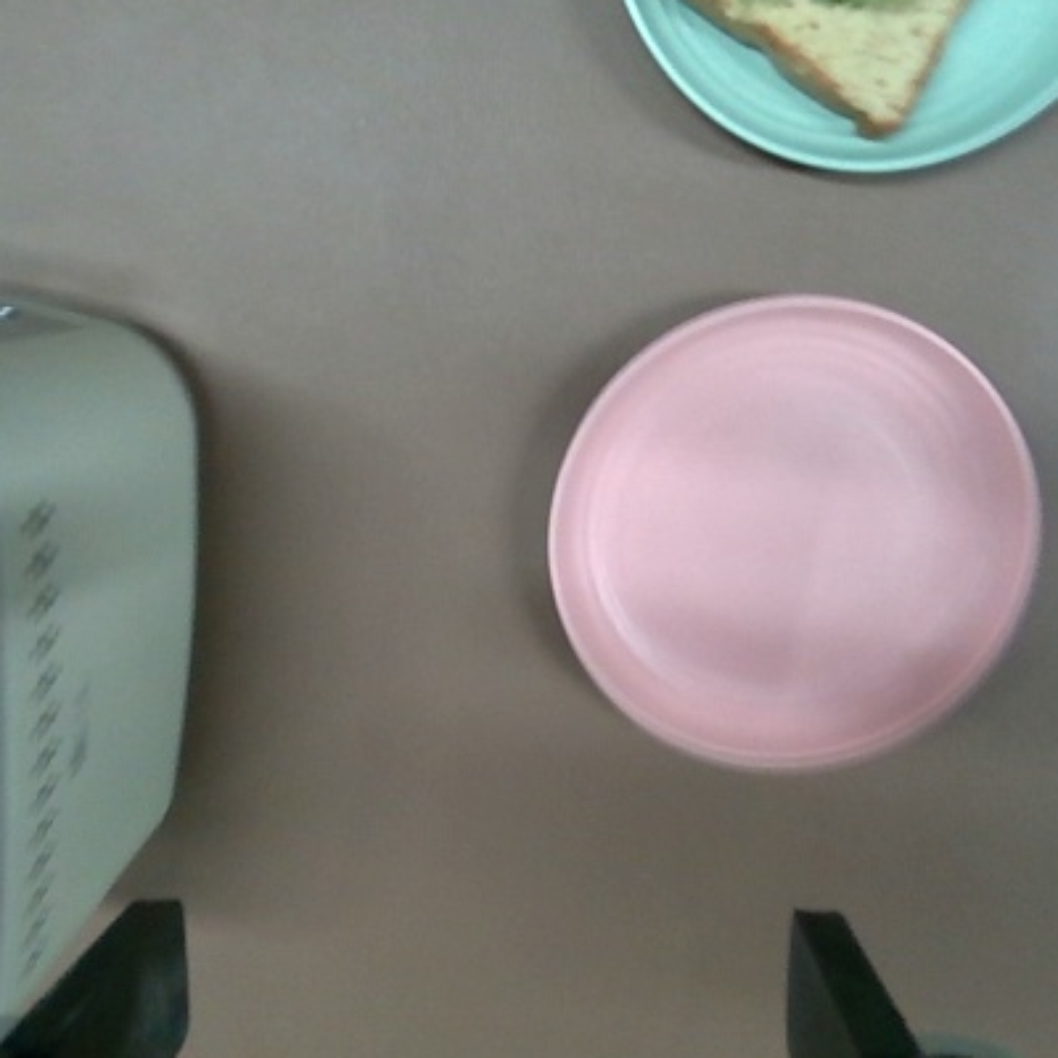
The plate at (794, 506) is roughly 0.200 m across.
